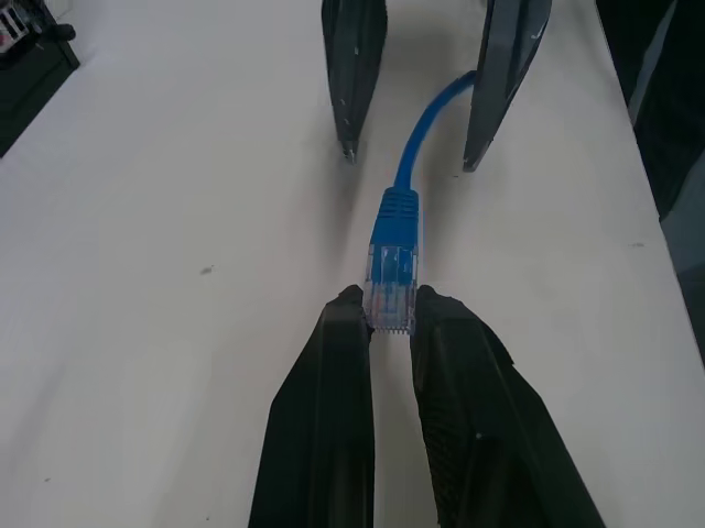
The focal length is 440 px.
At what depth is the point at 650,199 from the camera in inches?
6.69

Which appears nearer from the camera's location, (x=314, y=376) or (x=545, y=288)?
(x=314, y=376)

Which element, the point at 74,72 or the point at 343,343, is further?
the point at 74,72

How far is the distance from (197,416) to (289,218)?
0.275 feet

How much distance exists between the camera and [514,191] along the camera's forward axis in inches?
6.94

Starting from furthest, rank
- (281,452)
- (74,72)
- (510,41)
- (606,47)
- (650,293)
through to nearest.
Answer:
(74,72) > (606,47) > (650,293) > (510,41) > (281,452)

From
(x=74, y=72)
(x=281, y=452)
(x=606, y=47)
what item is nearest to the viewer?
(x=281, y=452)

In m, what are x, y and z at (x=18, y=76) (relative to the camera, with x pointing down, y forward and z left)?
(-0.107, 0.239, 0.186)

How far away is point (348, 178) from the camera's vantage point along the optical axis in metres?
0.190

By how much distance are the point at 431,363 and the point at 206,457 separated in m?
0.082

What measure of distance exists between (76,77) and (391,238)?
28.1 cm

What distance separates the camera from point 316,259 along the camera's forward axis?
165 mm

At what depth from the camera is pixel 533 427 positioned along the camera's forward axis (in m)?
0.062

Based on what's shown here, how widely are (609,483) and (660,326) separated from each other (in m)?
0.055

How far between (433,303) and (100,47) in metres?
0.321

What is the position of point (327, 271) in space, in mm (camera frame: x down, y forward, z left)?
(1, 161, 9)

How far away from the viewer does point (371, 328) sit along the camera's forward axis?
3.54 inches

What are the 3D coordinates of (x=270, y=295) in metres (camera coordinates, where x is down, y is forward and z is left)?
(0.010, 0.156, 0.029)

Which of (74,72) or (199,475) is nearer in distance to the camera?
(199,475)

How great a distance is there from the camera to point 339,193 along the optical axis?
7.28 inches

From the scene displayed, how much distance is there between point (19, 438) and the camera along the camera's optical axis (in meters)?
0.132

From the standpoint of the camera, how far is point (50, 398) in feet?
0.454

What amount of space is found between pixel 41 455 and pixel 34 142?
184mm
